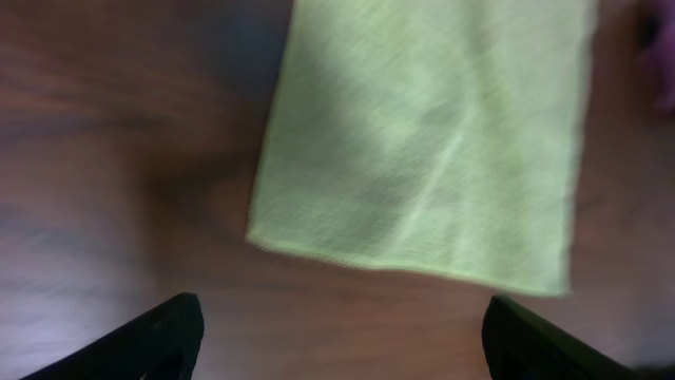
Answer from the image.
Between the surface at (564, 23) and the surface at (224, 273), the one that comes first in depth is the surface at (224, 273).
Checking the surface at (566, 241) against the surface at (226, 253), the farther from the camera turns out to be the surface at (566, 241).
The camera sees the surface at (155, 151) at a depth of 6.4 inches.
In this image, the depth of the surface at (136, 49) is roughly 6.3 inches.
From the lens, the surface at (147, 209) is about 6.4 inches away.
